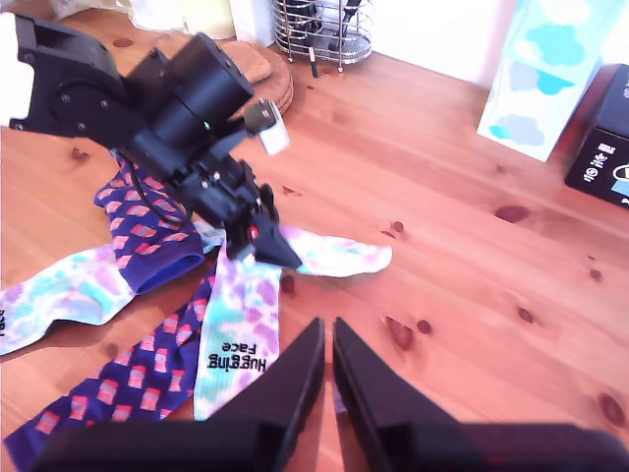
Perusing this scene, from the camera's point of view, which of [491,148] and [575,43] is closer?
[575,43]

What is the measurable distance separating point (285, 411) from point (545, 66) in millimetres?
544

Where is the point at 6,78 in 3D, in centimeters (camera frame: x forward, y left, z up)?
(26.6, 18.8, 9.6)

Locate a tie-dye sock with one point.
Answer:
(241, 329)

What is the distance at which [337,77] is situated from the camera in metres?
0.709

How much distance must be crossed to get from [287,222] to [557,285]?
30.8 cm

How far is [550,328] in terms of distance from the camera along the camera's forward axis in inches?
17.75

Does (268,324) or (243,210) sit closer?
(243,210)

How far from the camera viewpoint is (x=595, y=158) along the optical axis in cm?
52.1

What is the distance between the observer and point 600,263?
496 millimetres

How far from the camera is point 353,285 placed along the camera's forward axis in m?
0.483

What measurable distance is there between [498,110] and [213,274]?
0.415 m

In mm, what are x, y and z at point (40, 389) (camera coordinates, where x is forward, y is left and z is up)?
(421, 265, -143)

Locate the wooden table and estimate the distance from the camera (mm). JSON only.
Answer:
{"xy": [462, 226], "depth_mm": 529}

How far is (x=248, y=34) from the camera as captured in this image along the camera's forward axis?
742 mm

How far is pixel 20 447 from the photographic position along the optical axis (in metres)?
0.371

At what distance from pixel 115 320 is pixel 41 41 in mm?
277

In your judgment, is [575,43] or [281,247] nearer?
[281,247]

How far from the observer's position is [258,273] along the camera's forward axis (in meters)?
0.453
